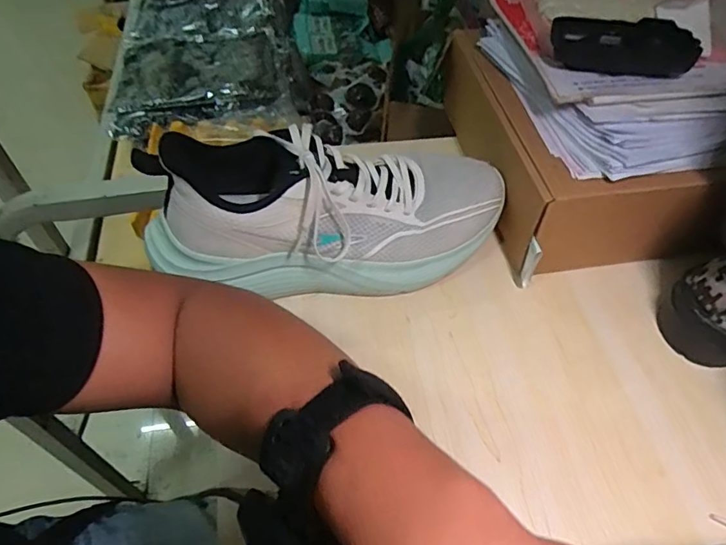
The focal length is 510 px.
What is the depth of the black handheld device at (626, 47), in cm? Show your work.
Edges: (550, 42), (702, 50)
Actual span parallel to the image plane ≈ 12.5 cm
Span in the image = √((702 - 550)² + (50 - 42)²) = 152 px
Depth = focal length · actual span / span in the image = 510 · 12.5 / 152 = 41.9 cm
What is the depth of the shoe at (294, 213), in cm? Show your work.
Edges: (148, 220), (503, 206)
Actual span parallel to the image plane ≈ 27.4 cm
Span in the image = √((503 - 148)² + (220 - 206)²) = 355 px
Depth = focal length · actual span / span in the image = 510 · 27.4 / 355 = 39.4 cm
